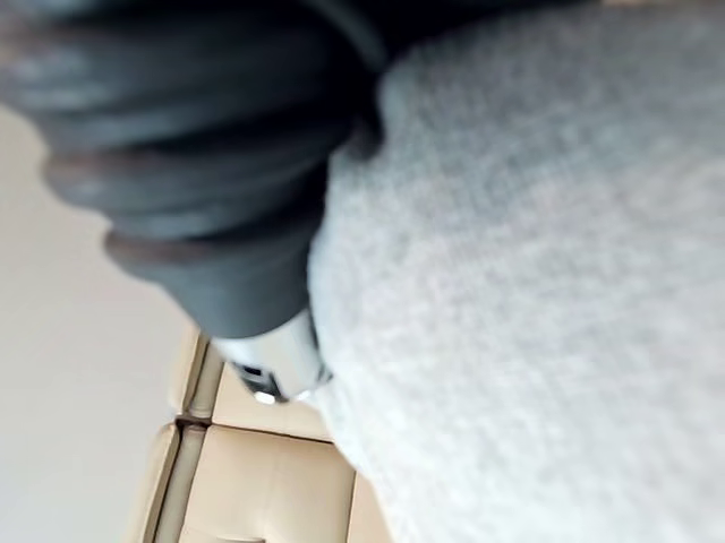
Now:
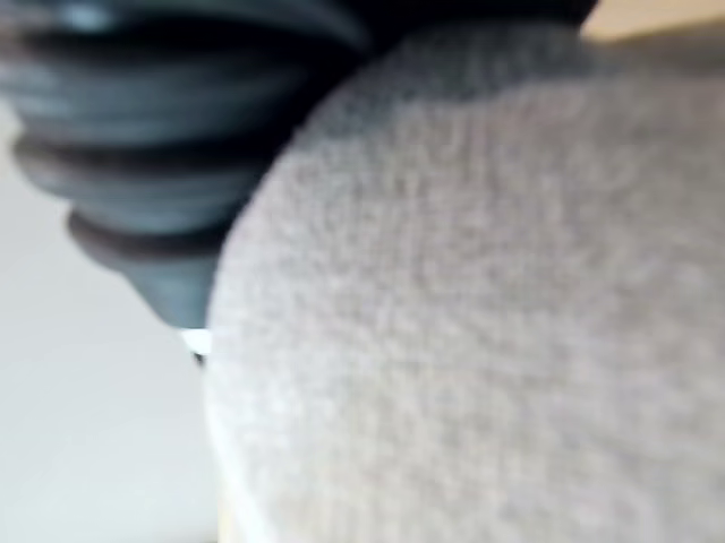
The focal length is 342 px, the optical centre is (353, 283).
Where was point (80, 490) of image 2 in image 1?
out of view
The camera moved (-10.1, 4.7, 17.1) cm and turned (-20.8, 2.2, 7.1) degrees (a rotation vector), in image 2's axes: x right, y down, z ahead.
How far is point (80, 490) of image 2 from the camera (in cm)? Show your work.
In image 1: out of view, so can't triangulate
Depth by eye ≈ 64.2 cm
